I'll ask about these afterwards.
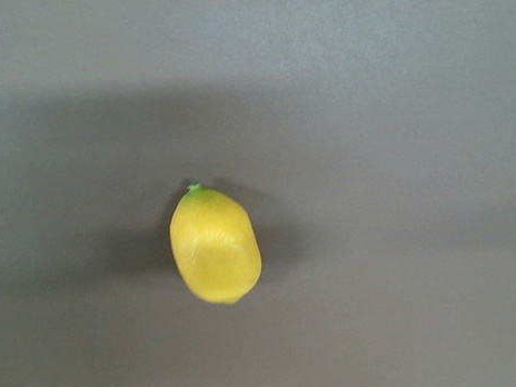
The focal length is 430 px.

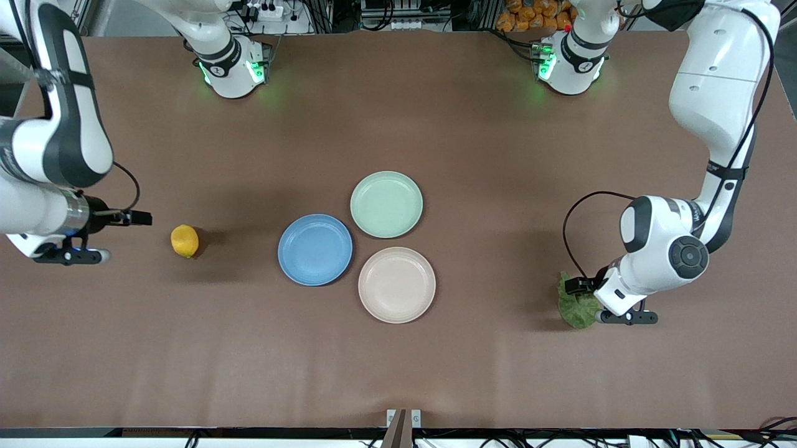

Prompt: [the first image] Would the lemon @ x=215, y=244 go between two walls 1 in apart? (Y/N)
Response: N

